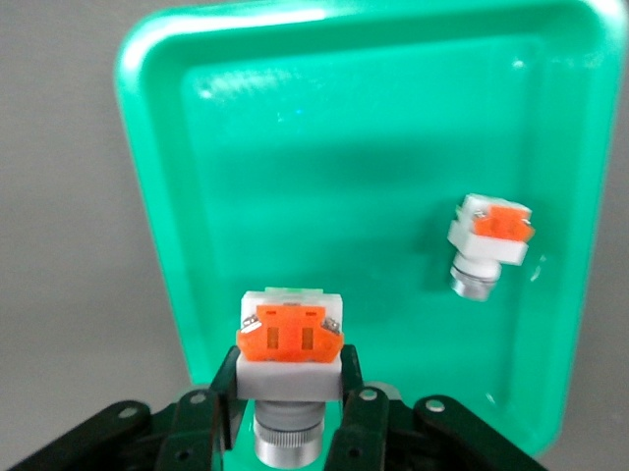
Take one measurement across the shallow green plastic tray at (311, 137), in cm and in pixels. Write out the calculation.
True size: about 27.0 cm
Opposite edges: (133, 155), (594, 230)
Size in pixels = sqrt((594 - 133)^2 + (230 - 155)^2) = 467 px
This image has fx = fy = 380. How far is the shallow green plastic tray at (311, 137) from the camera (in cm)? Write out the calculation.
Distance = focal length * true size / size in pixels = 380 * 27.0 / 467 = 22.0 cm
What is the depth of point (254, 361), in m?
0.136
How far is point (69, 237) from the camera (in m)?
0.251
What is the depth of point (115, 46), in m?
0.213
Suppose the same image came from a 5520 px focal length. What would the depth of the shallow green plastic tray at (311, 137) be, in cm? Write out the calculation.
Distance = focal length * true size / size in pixels = 5520 * 27.0 / 467 = 319.1 cm
